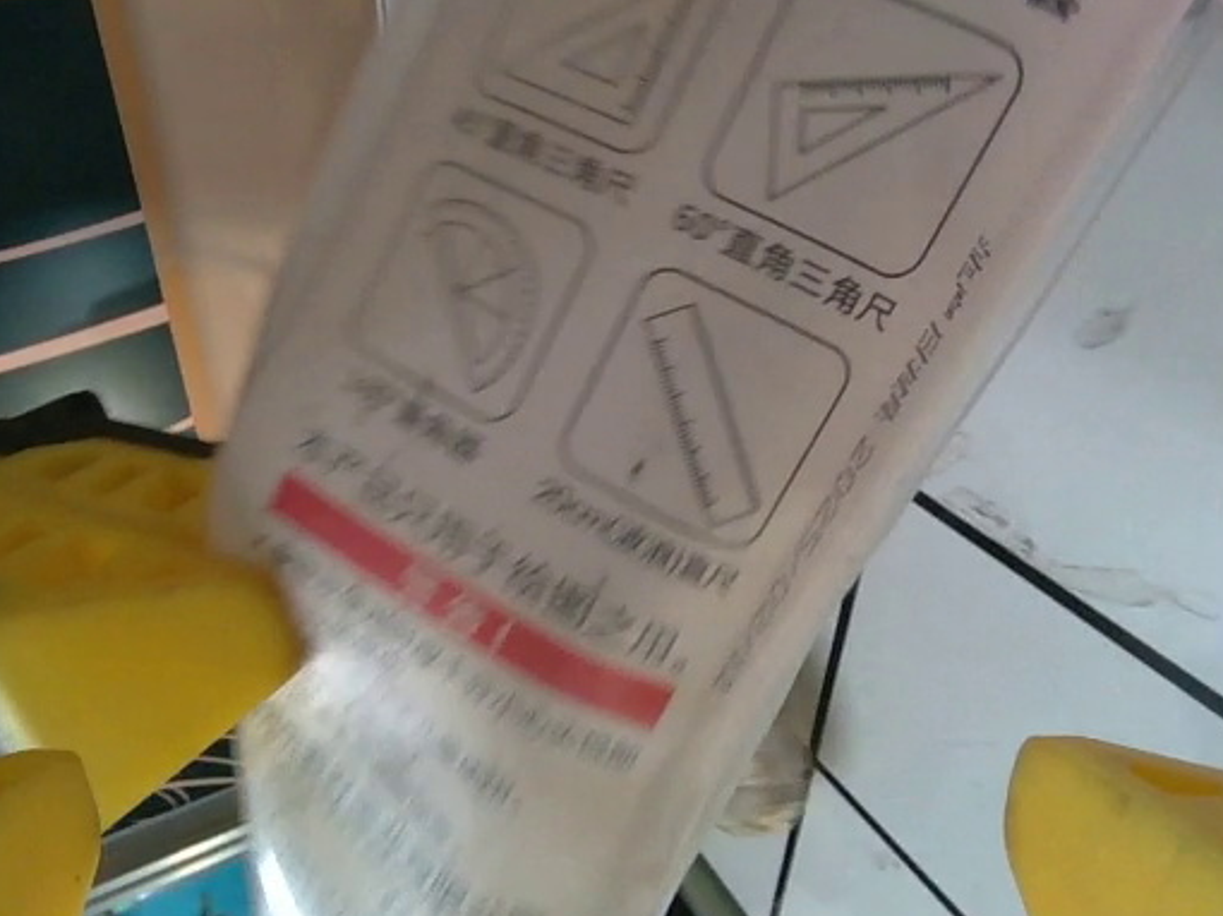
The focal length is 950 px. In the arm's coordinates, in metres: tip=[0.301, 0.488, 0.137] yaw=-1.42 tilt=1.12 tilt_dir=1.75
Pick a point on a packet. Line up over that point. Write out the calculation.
Packet: pixel (694, 264)
Going straight down, the gripper lands at: (753, 707)
Gap right in the image ≈ -0.020 m
Gap up in the image ≈ 0.044 m
Image right, in the arm's axes = (cos(yaw), sin(yaw)) = (cos(-1.42), sin(-1.42)) = (0.150, -0.989)
Image up, in the arm's axes = (-sin(yaw), cos(yaw)) = (0.989, 0.150)
Move = gap right × image right + gap up × image up = -0.020 × (0.150, -0.989) + 0.044 × (0.989, 0.150) = (0.041, 0.026) m
Goal = tip + move = (0.301, 0.488) + (0.041, 0.026) = (0.342, 0.514) m
Distance to move = √(0.041² + 0.026²) = 0.049 m
Lined up before moving (within 0.02 m)? 0.049 ≥ 0.02, so no
